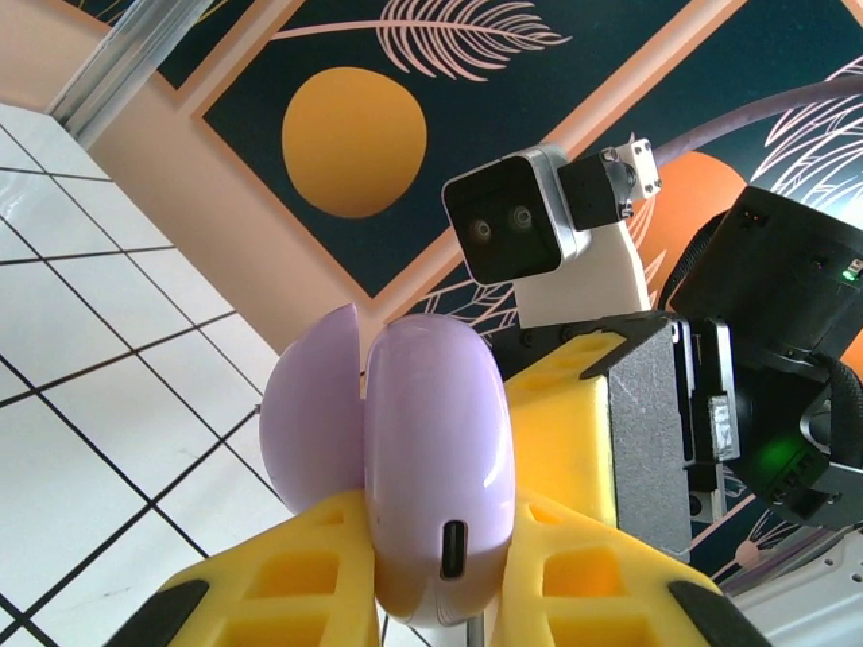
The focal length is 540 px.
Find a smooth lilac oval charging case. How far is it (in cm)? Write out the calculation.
Pixel: (438, 434)
Edges: (365, 472), (512, 469)
Span in the image = √((512 - 365)² + (472 - 469)²) = 147 px
Physical span ≈ 2.0 cm
Depth = focal length × physical span / span in the image = 540 × 2.0 / 147 = 7.3 cm
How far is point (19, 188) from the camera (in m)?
0.456
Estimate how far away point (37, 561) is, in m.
0.262
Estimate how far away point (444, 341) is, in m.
0.078
